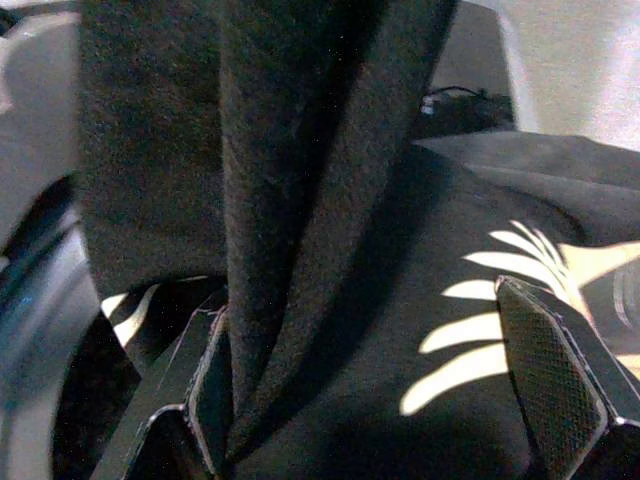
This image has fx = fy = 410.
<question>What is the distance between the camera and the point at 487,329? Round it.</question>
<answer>About 4 inches</answer>
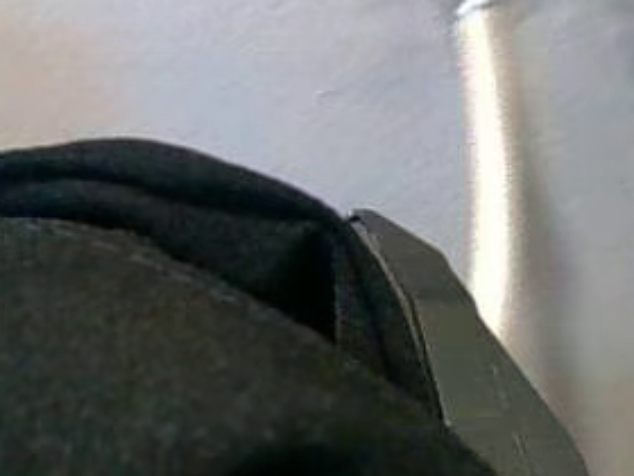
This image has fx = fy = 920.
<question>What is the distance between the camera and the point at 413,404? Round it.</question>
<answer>About 3 inches</answer>
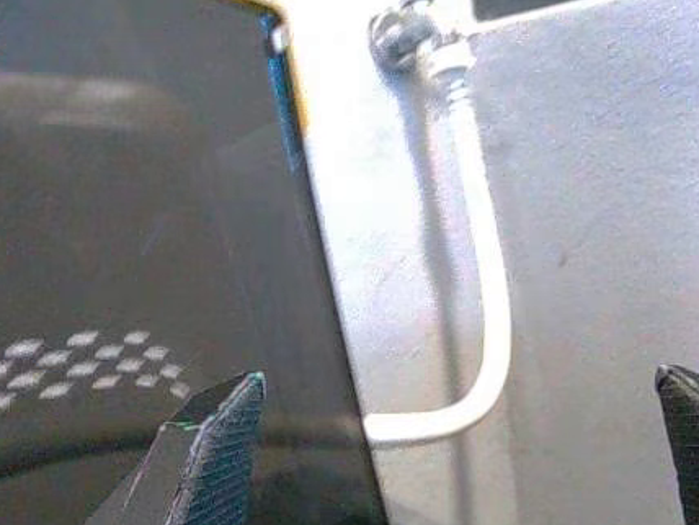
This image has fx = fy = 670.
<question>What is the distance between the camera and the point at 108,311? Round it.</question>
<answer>About 10 inches</answer>
